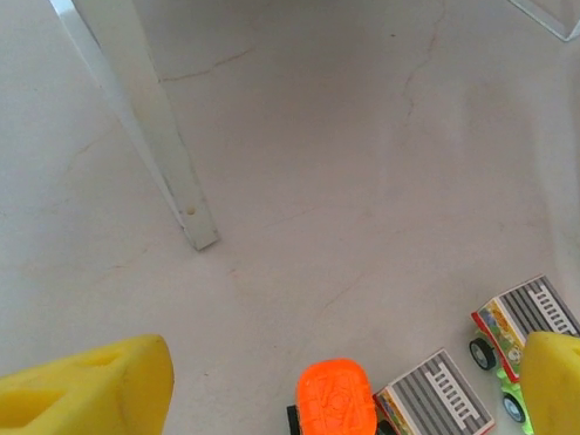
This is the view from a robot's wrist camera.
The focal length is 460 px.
**Question:** After releasing the striped-top truck near column 437, row 409, which way in the camera image should the wrist move to get to the orange-topped truck near column 338, row 409, left or right?
**Answer:** left

**Question:** If you traced a finger across the picture starting from its left side, would it hit the orange-topped truck near column 338, row 409 after the striped-top truck near column 437, row 409?
**Answer:** no

